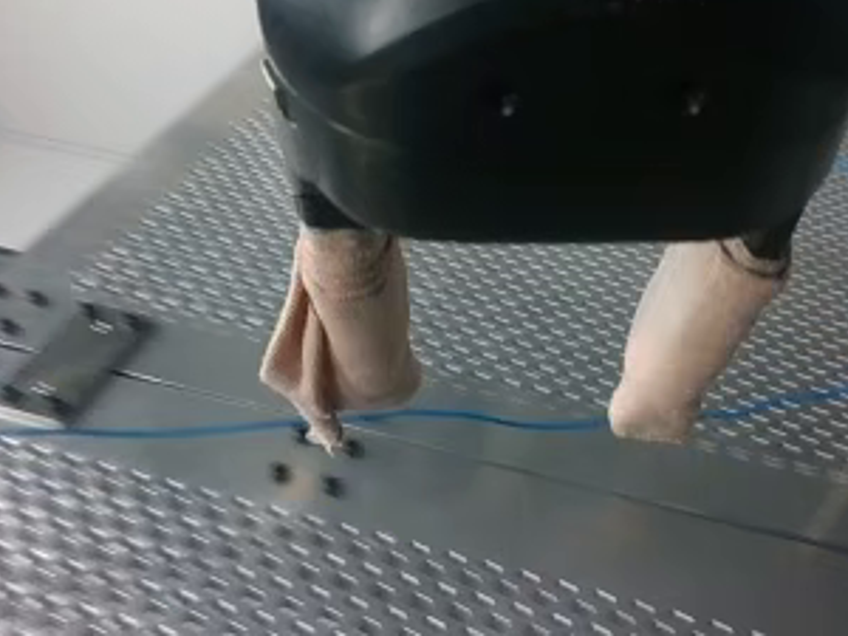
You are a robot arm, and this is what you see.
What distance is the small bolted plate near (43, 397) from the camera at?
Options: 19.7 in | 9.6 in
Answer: 19.7 in
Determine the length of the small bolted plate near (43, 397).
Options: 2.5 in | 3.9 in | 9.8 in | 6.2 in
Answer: 3.9 in
